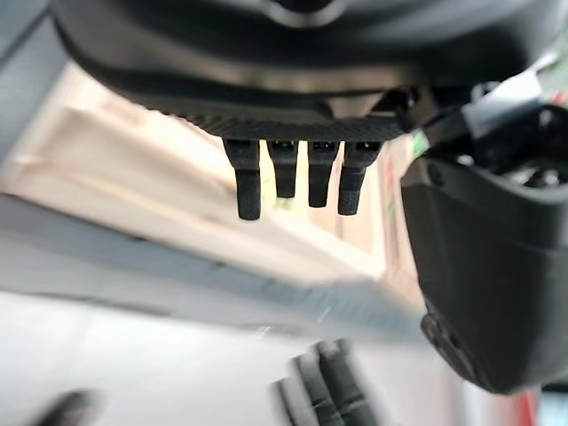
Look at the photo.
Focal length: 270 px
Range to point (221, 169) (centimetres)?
17.1 cm
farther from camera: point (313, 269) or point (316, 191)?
point (313, 269)
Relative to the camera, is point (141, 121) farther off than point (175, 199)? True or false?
false
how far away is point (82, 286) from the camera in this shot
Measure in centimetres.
32.8 cm
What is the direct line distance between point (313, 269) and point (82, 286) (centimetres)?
28.4 cm
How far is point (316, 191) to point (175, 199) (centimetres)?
11.0 cm
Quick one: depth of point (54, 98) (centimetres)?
12.5 cm
